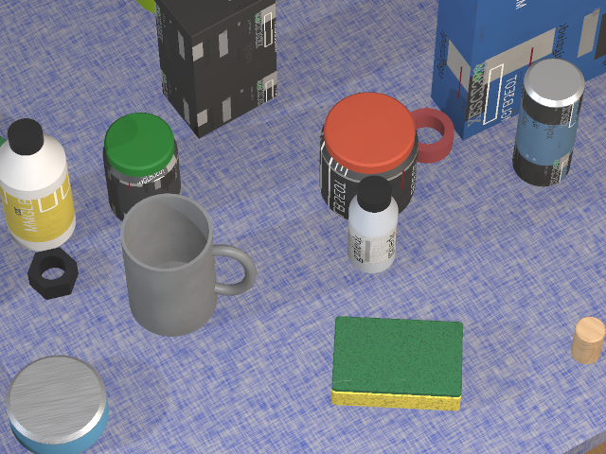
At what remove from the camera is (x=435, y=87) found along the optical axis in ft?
6.715

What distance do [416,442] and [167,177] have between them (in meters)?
0.318

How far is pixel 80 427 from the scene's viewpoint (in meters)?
1.845

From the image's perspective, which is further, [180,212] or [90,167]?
[90,167]

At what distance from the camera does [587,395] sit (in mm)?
1900

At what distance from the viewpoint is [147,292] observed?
6.153 feet

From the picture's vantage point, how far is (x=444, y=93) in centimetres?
203.1

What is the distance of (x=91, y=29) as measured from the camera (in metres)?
2.112

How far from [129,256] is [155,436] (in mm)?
159

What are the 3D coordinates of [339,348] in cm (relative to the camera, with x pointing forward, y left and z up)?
(188.9, -3.1, -10.4)

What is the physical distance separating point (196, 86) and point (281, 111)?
11.6cm

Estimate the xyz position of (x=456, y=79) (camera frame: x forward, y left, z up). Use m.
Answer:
(1.989, -0.139, 0.133)

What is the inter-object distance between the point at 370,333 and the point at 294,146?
0.751 ft

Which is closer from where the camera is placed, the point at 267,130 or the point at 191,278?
the point at 191,278

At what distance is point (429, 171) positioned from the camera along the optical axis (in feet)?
6.642

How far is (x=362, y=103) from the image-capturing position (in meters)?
1.949
